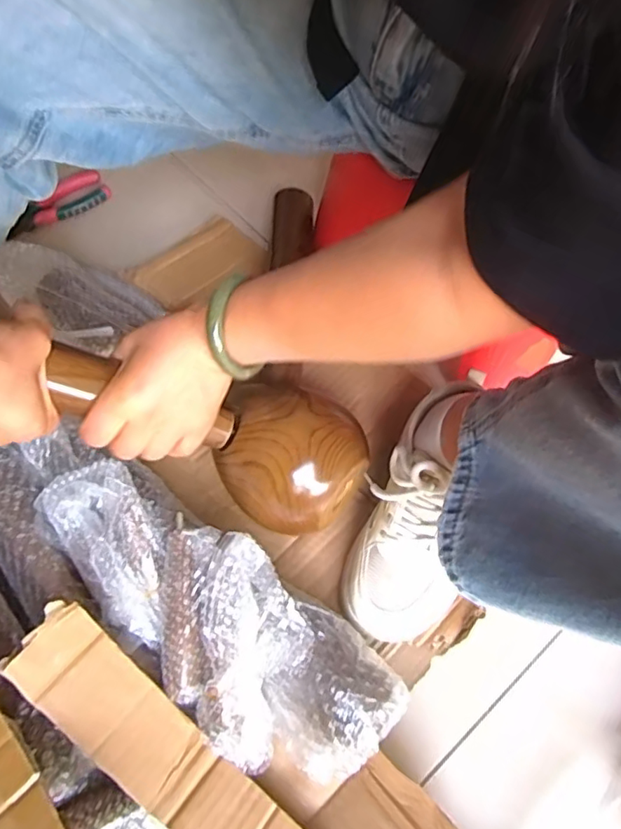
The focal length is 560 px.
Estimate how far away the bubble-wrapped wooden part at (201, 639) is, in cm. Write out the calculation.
Edge pixels: (63, 473), (360, 768)
True size: about 32.6 cm
Apparent size = sqrt((360 - 63)^2 + (768 - 473)^2) = 419 px
Distance = focal length * true size / apparent size = 560 * 32.6 / 419 = 43.6 cm
